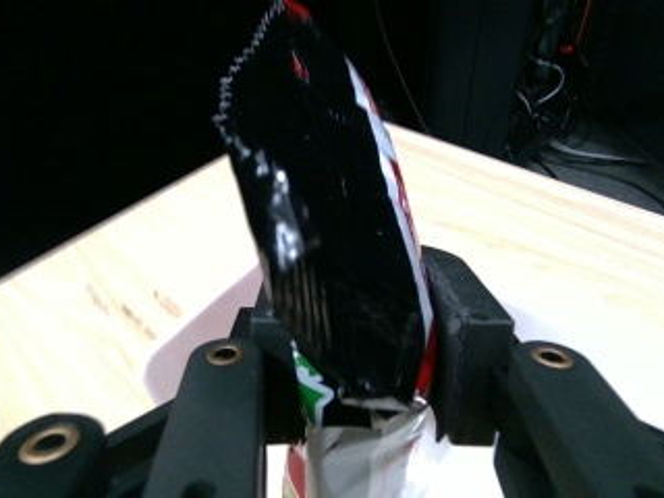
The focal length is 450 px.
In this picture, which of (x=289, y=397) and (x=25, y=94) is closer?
(x=289, y=397)

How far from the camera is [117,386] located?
0.936ft

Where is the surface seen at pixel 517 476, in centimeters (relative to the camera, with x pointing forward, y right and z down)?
(7.0, 2.9, 3.5)

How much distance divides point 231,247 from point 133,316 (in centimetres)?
9.3

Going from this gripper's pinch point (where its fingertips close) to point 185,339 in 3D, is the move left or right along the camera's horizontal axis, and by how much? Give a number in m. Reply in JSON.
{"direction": "left", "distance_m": 0.072}

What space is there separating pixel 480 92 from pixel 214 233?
104.9 cm

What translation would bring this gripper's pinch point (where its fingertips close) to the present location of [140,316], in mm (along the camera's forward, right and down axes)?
(215, -147, 43)

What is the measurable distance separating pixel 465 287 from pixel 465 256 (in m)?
0.28

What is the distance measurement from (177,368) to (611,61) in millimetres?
1619

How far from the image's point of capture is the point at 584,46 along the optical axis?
1.43 metres

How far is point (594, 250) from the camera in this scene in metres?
0.35

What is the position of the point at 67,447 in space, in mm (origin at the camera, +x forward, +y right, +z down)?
(53, -32, 24)

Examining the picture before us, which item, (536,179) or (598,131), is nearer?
(536,179)

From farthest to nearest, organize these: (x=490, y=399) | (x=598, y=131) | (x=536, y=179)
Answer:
(x=598, y=131), (x=536, y=179), (x=490, y=399)

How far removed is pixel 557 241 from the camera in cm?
35.4

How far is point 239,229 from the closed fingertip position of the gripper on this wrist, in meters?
0.29

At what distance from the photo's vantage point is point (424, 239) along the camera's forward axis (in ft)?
1.20

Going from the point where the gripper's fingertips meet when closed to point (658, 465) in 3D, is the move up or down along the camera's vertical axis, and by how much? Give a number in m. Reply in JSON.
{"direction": "down", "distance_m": 0.017}

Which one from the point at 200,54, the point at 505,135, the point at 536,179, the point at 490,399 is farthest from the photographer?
the point at 505,135

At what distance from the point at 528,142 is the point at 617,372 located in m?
1.29

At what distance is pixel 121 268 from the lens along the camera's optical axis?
367 mm

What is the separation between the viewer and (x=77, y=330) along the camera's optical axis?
32.2cm

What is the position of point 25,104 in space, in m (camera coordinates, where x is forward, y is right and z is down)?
(0.549, -0.384, -0.181)

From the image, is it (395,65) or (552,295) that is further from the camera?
(395,65)

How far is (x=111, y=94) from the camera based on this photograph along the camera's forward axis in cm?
62.6

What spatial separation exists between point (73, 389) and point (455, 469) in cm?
23.9

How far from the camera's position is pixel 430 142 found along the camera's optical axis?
47.3 cm
